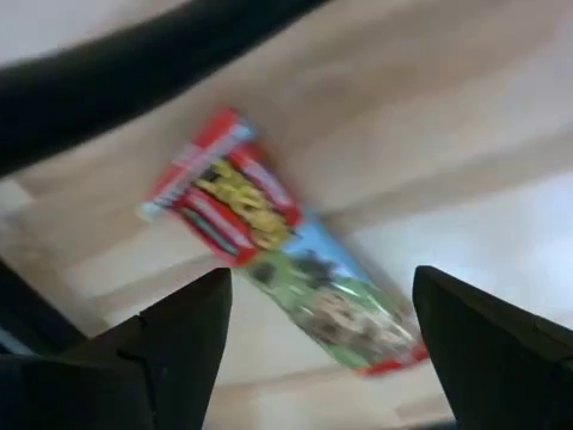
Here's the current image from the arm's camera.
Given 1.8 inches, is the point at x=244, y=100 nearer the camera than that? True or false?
False.
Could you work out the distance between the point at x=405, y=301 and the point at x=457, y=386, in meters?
About 0.077 meters.
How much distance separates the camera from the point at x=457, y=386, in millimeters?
About 82 millimeters.
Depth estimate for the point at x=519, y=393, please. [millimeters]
About 63 millimeters.
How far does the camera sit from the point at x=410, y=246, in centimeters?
About 14.2 centimeters.
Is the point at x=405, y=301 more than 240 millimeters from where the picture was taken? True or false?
False.
